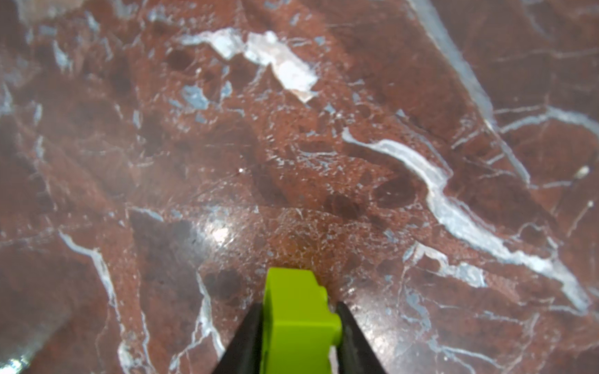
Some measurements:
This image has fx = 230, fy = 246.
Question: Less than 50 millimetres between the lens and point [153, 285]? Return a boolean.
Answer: false

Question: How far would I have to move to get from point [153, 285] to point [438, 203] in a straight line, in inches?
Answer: ~5.1 inches

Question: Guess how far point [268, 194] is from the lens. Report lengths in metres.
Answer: That's 0.098 metres.

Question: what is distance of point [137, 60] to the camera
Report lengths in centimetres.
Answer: Point [137, 60] sits about 9.2 centimetres away.

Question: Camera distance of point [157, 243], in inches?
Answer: Maybe 4.0 inches.

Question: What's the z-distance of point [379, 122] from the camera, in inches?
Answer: I'd say 3.7 inches.

